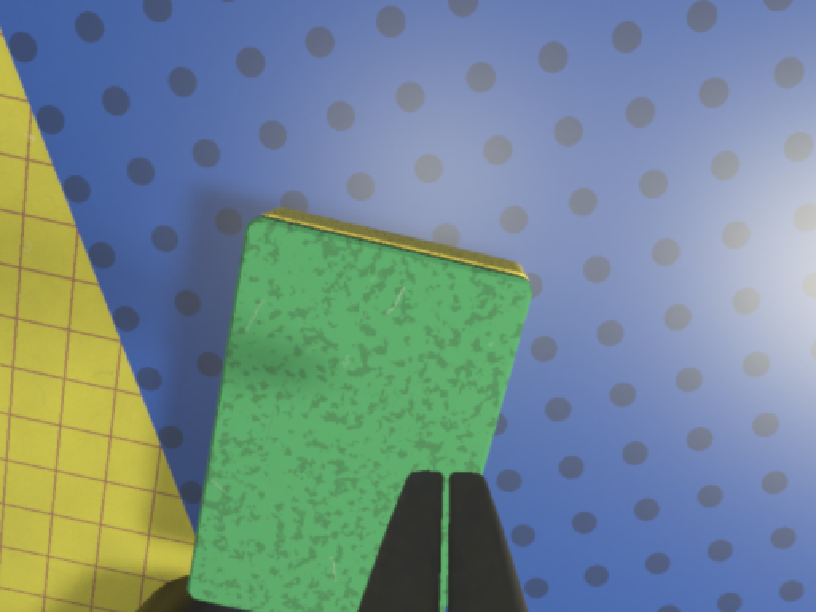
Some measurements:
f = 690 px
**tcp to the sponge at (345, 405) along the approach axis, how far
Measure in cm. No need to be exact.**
4 cm

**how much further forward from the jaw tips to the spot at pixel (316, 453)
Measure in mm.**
40 mm

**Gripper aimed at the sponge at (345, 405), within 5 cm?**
yes

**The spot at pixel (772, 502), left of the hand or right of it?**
right

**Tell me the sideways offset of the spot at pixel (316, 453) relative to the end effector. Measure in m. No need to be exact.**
0.03 m left

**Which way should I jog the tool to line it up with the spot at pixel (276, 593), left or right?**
left

